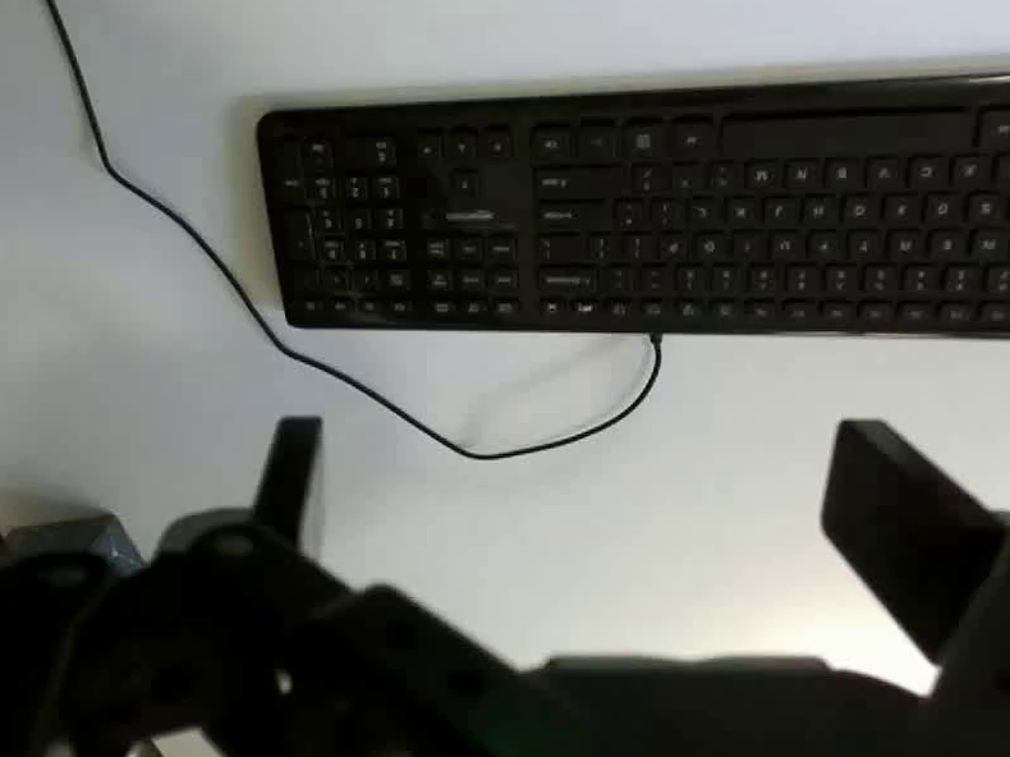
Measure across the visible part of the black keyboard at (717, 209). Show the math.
Actual size ≈ 13.2 cm
Edge pixels: (714, 89), (721, 332)
Size in the image = √((721 − 714)² + (332 − 89)²) = 243 px
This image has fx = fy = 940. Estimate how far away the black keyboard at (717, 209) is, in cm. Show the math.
Depth = focal length × actual size / size in the image = 940 × 13.2 / 243 = 51.1 cm
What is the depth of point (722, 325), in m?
0.520
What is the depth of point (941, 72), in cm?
44.7
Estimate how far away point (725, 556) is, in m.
0.633
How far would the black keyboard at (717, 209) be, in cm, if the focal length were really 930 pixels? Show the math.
Depth = focal length × actual size / size in the image = 930 × 13.2 / 243 = 50.5 cm
